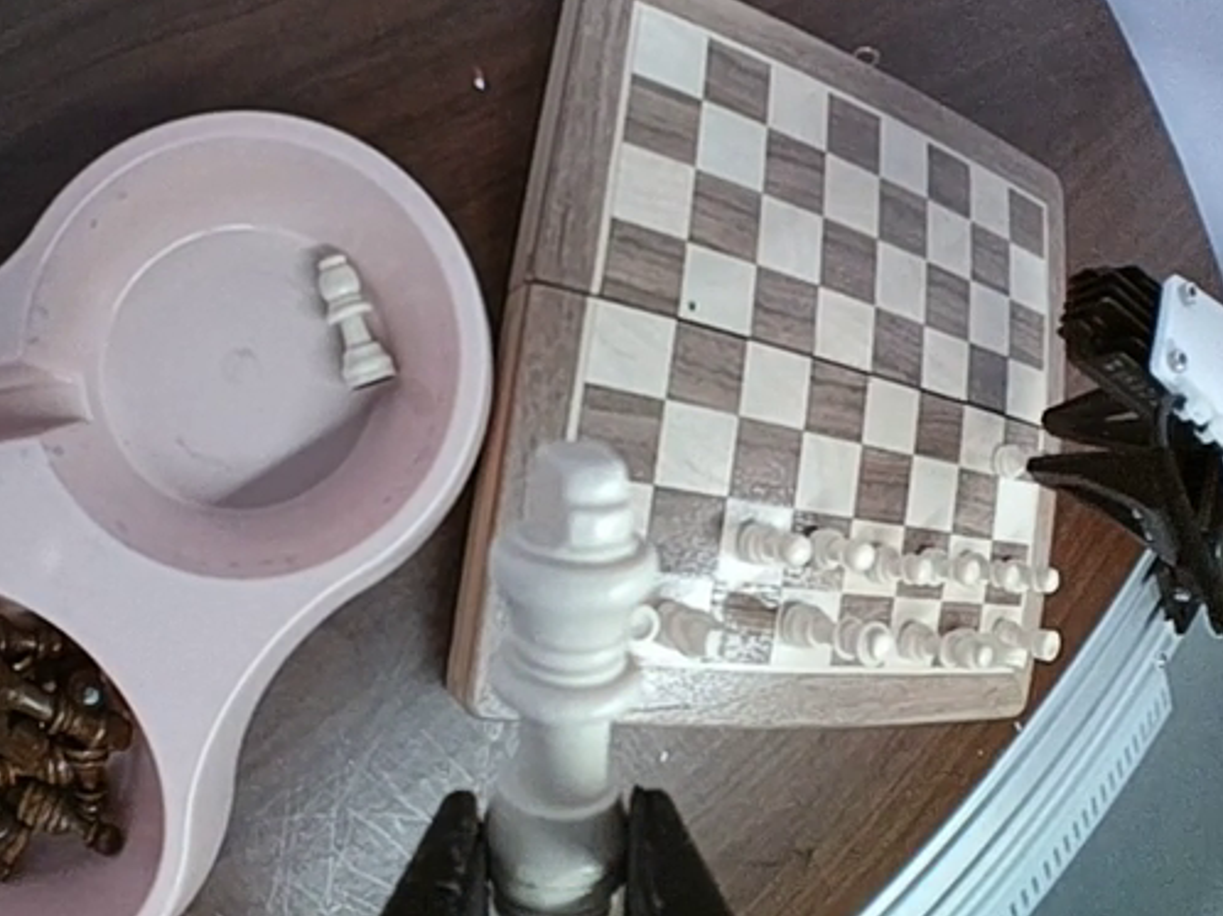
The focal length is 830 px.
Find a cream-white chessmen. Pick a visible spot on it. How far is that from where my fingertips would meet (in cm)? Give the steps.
Where the fingertips would meet: pixel (556, 828), depth ≈ 9.3 cm
Cream-white chessmen: pixel (364, 362), depth ≈ 24.9 cm
Forward = object depth - fingertip depth = 24.9 - 9.3 = 15.6 cm
Right of the fingertips ≈ -5.7 cm
Down from the fingertips ≈ -6.4 cm
Distance = √(forward² + right² + down²) = √(15.6² + (-5.7)² + (-6.4)²) = 17.8 cm
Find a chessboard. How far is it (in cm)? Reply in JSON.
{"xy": [784, 288], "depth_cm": 30.5}
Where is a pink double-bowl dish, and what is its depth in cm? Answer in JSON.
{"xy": [119, 443], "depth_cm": 23.1}
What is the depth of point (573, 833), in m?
0.083
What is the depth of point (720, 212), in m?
0.297
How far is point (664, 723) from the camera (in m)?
0.276
